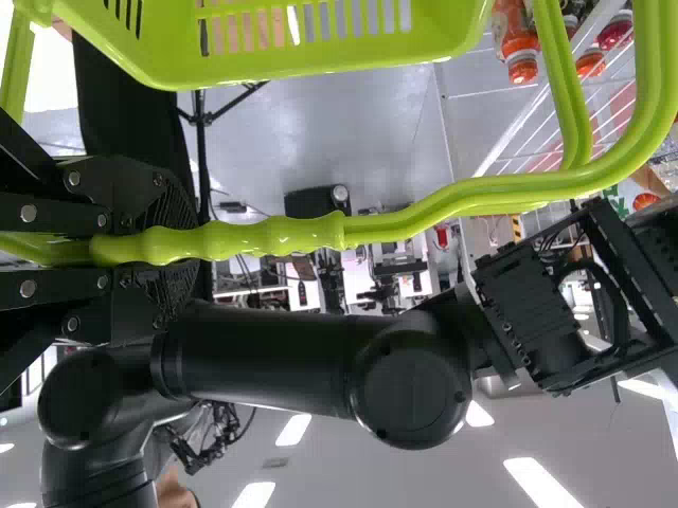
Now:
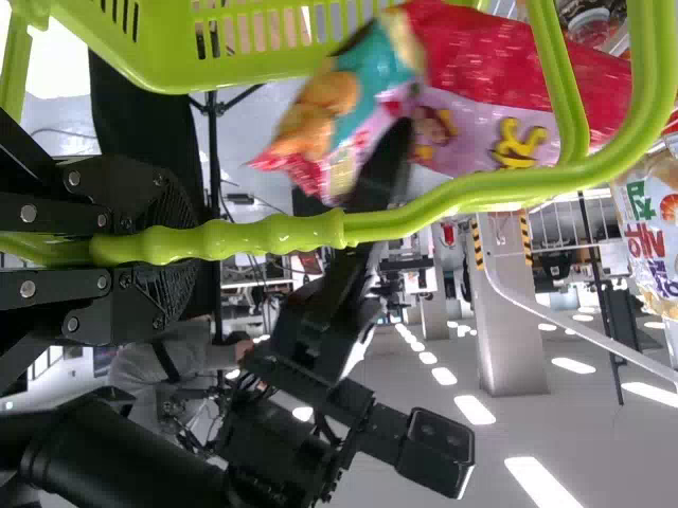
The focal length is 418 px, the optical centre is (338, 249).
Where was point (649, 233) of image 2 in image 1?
hidden
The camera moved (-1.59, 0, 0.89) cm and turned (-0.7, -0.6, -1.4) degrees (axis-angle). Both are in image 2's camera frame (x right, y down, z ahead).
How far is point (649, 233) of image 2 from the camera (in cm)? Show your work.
In image 1: hidden, so can't triangulate
Estimated depth ≈ 52.9 cm
